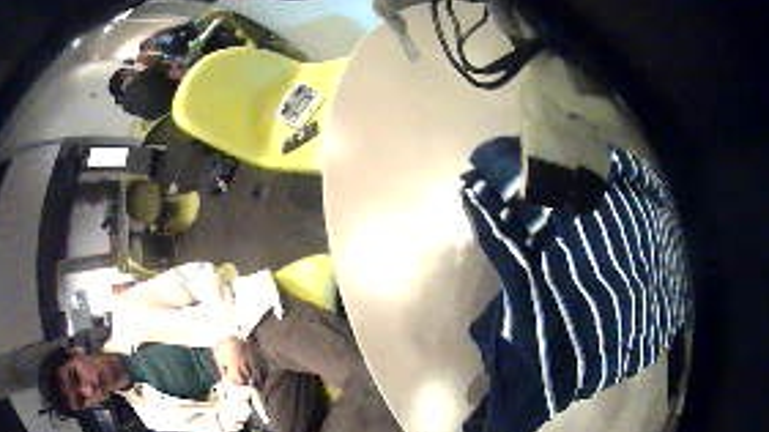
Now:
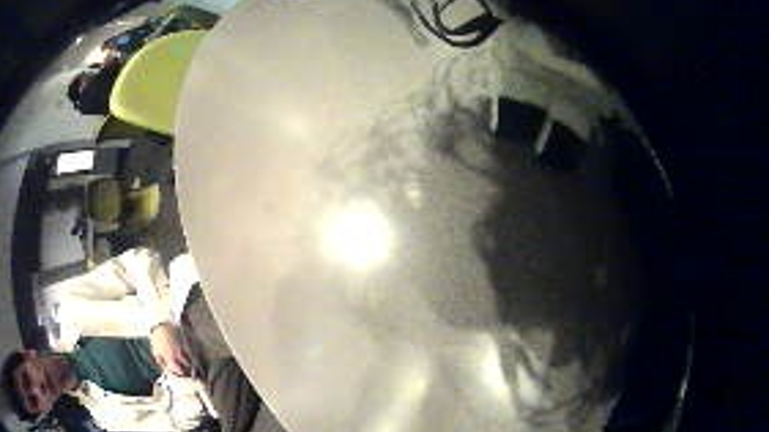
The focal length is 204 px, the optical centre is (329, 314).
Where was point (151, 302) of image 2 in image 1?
[217, 314]
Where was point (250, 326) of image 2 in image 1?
[397, 366]
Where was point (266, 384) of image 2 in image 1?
[397, 398]
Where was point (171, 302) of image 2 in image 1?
[238, 316]
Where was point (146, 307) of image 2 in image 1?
[211, 319]
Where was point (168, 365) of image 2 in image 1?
[229, 373]
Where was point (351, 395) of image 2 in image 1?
[451, 402]
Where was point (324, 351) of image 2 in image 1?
[443, 381]
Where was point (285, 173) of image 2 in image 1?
[441, 297]
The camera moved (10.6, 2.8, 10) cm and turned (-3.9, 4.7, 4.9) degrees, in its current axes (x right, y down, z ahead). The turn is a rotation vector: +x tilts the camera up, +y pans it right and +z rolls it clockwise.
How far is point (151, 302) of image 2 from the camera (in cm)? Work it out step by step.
In image 1: (217, 314)
Lens distortion: too large to triangulate
Depth ≈ 42.9 cm
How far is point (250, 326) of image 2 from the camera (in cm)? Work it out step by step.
In image 1: (397, 366)
Lens distortion: small
With the camera's turn undone = (397, 366) rotated by (3.9, -4.7, -4.9) degrees = (381, 345)
Shift in x = 381 - 250 = 131 px
Pixels from centre = 381 - 329 = 52 px
Depth = (focal length * move right - pixels from centre * move ahead) / shift = (204 * 10.6 - 52 * 10) / 131 = (2162.4 - 520) / 131 = 1642.4 / 131 = 12.5 cm
